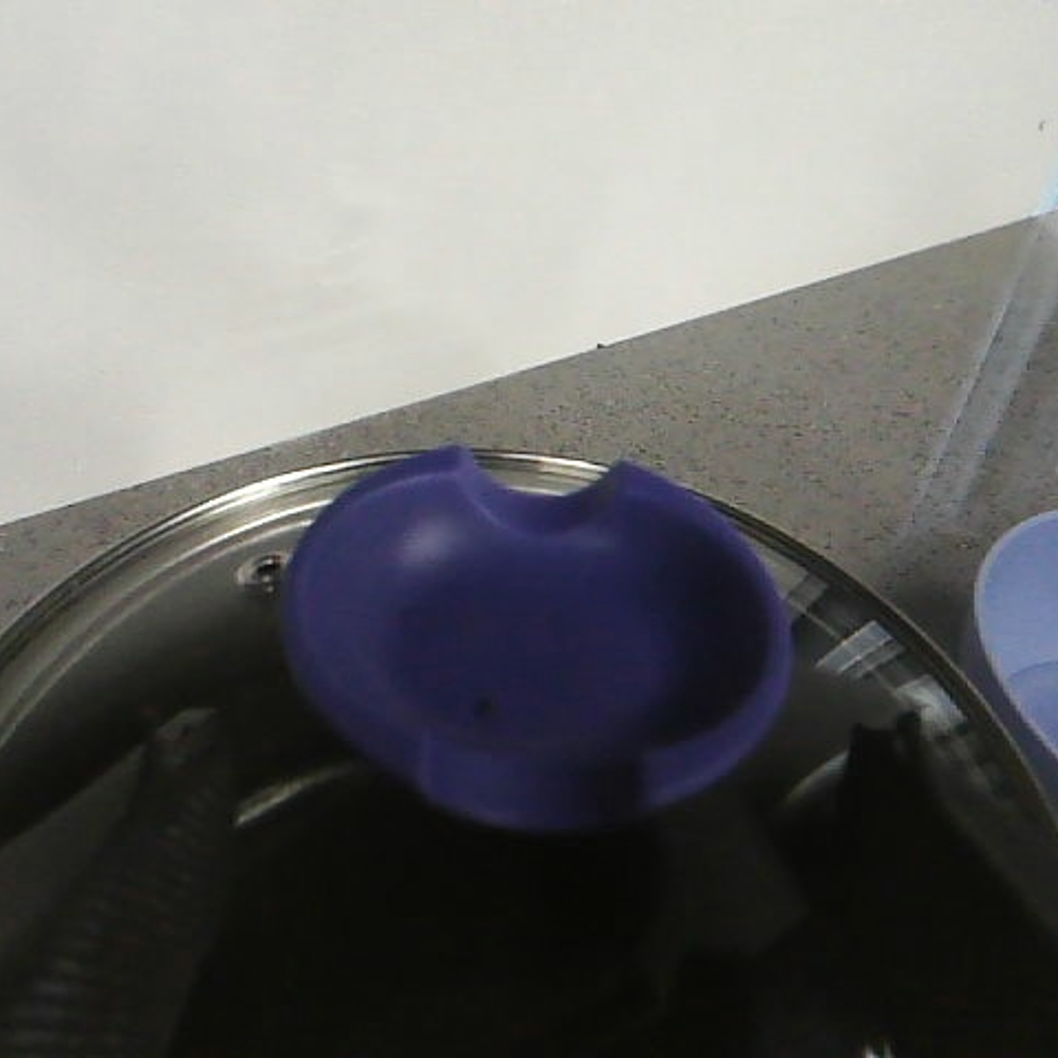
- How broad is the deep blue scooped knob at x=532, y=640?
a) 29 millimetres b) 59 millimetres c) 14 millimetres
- b
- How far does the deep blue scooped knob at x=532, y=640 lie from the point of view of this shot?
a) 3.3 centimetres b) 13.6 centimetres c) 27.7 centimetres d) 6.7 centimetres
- b
